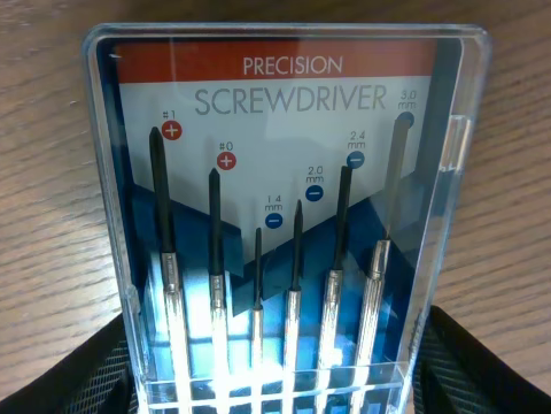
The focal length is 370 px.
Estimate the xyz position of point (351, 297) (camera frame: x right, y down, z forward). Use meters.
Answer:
(0.017, 0.020, 0.085)

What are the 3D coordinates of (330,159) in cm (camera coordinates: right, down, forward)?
(1.1, -1.0, 7.6)

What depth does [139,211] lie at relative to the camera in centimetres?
7.3

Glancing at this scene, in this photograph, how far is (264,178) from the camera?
0.246ft

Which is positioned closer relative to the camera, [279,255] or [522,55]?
[279,255]

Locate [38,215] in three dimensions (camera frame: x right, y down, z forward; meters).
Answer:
(-0.072, 0.003, 0.108)

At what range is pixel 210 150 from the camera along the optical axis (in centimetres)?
7.2

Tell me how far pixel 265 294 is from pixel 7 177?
0.277 feet

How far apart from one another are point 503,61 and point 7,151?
143mm

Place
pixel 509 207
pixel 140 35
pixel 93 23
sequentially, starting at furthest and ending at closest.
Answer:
pixel 509 207
pixel 93 23
pixel 140 35

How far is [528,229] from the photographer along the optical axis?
12.7 cm

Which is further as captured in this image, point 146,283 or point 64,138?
point 64,138

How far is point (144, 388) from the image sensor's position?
0.274 feet

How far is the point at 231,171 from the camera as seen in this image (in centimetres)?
7.3

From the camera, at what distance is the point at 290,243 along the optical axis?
0.080 meters

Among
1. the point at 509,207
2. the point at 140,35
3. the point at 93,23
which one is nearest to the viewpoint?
the point at 140,35

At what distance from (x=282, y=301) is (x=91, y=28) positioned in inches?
3.35

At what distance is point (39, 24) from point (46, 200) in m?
0.049

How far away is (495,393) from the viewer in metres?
0.060

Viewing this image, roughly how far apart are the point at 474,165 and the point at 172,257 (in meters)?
0.095

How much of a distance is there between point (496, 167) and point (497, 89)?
0.077 feet

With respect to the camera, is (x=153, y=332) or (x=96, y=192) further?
(x=96, y=192)

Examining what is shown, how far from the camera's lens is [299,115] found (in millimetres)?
72
